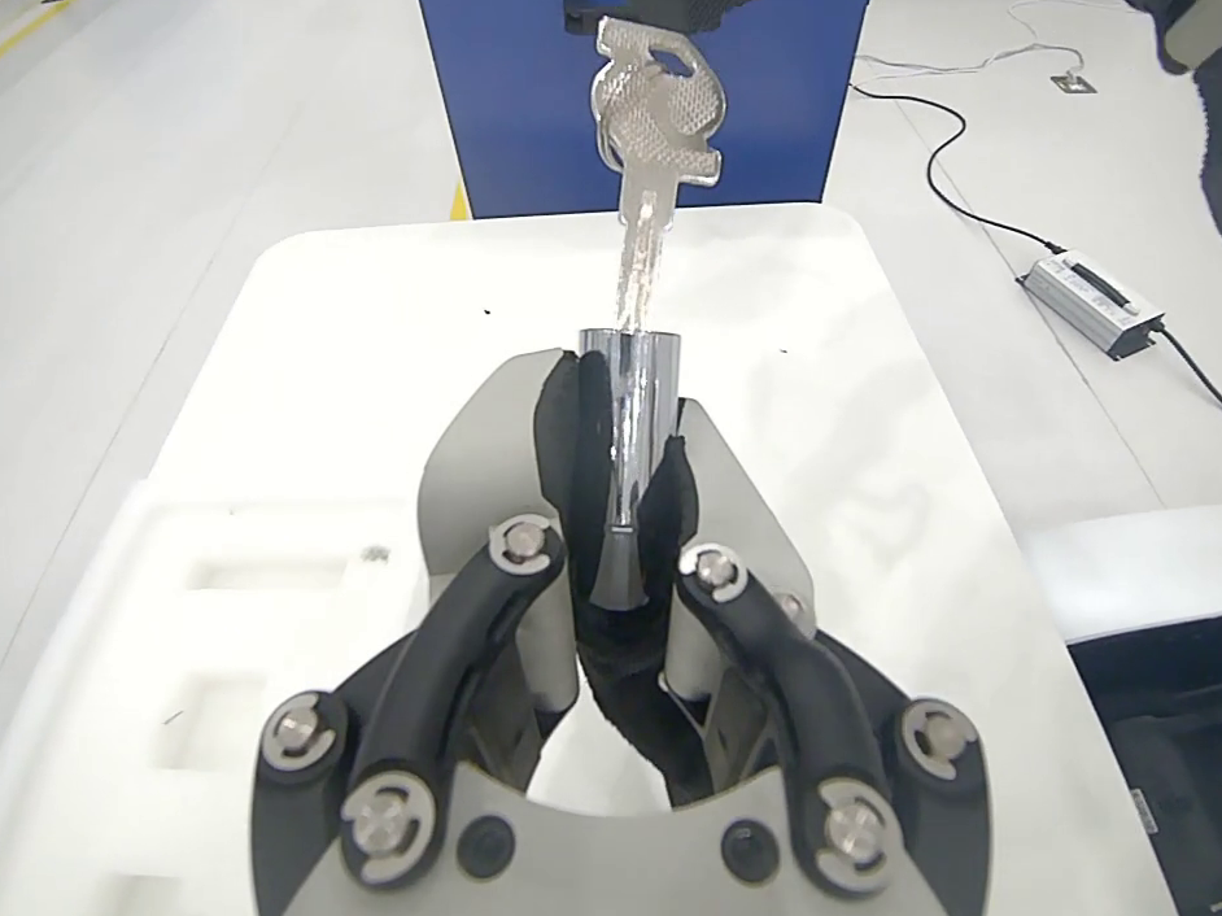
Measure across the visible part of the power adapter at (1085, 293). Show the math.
Actual span ≈ 28.1 cm
Endpoints: (1042, 259), (1148, 344)
Apparent span = sqrt((1148 - 1042)^2 + (344 - 259)^2) = 136 px
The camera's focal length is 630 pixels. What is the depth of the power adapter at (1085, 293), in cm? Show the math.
Distance = focal length * actual span / apparent span = 630 * 28.1 / 136 = 130.2 cm
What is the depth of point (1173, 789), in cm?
57.0
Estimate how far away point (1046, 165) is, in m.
1.770
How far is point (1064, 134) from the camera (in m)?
1.871
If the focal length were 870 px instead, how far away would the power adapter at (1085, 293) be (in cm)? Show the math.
Distance = focal length * actual span / apparent span = 870 * 28.1 / 136 = 179.8 cm
